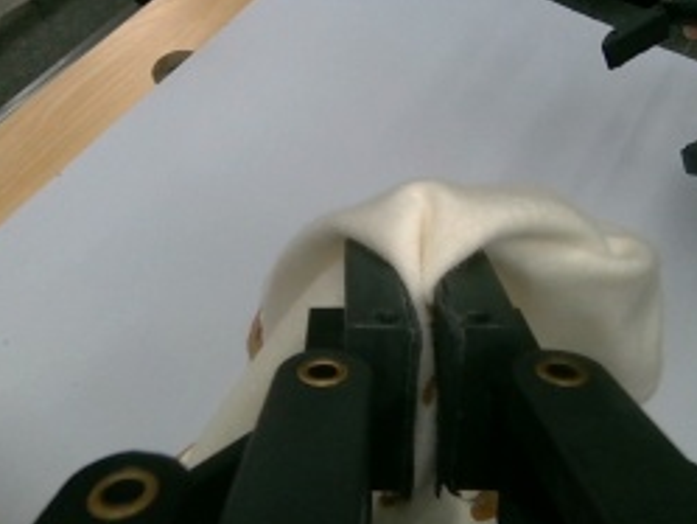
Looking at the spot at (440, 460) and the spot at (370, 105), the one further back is the spot at (370, 105).
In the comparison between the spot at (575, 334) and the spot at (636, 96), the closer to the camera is the spot at (575, 334).
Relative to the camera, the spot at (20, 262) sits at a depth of 42.3 centimeters.
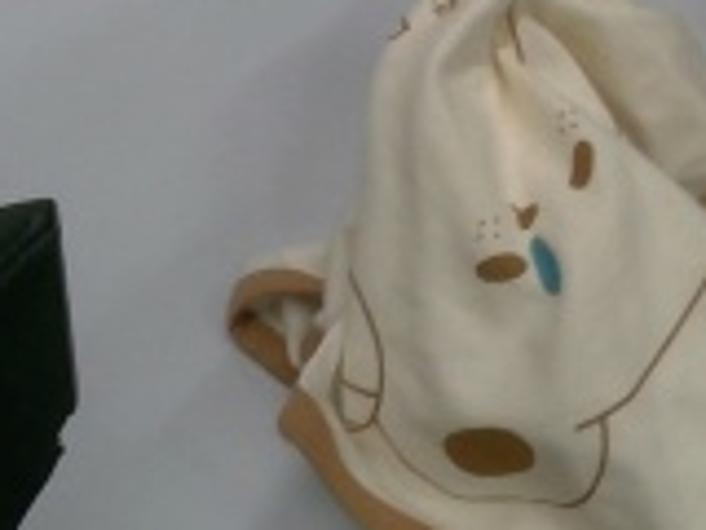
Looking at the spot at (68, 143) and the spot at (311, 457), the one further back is the spot at (68, 143).
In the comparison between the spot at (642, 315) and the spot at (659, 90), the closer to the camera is the spot at (642, 315).
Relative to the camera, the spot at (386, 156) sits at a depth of 25.3 centimeters.
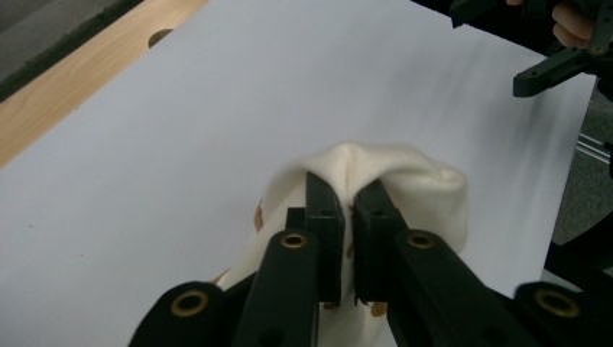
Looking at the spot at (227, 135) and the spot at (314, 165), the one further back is the spot at (227, 135).
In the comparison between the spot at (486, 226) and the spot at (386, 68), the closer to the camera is the spot at (486, 226).
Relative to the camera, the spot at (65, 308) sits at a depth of 26.1 centimeters.
